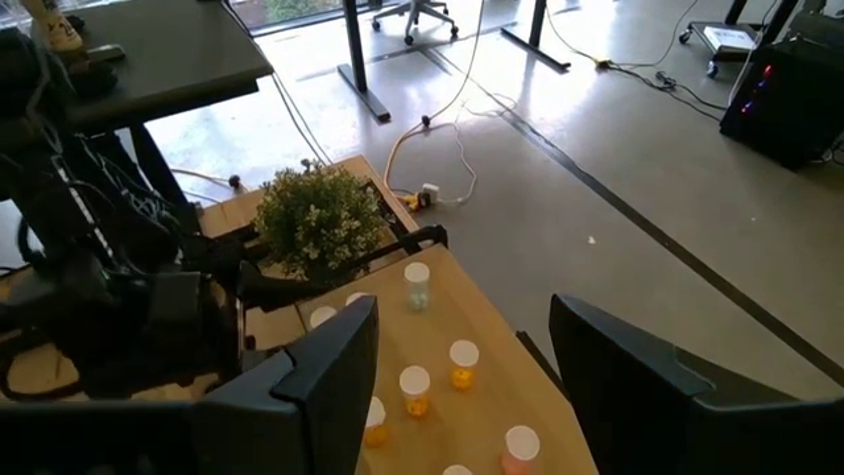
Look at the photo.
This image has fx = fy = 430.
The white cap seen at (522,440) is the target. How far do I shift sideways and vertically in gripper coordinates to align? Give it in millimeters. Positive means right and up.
[63, -216]

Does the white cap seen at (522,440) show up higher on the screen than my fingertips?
no

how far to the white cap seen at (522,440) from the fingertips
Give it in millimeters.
280

